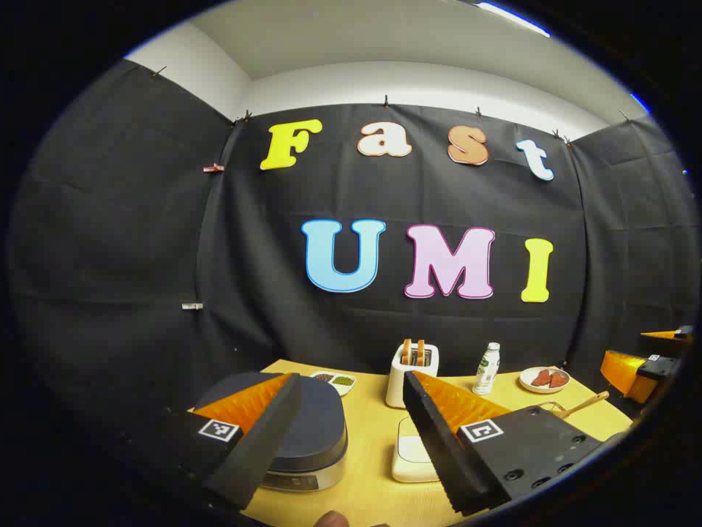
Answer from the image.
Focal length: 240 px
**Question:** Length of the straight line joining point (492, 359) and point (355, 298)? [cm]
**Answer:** That's roughly 55.1 centimetres.

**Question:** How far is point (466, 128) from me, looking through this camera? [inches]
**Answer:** 32.3 inches.

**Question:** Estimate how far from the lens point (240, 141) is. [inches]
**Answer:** The depth is 39.1 inches.

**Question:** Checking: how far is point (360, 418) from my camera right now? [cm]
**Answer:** That's 49.8 centimetres.

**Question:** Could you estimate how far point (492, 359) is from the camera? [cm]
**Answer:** That's 53.8 centimetres.

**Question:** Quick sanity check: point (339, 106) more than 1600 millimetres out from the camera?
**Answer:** no

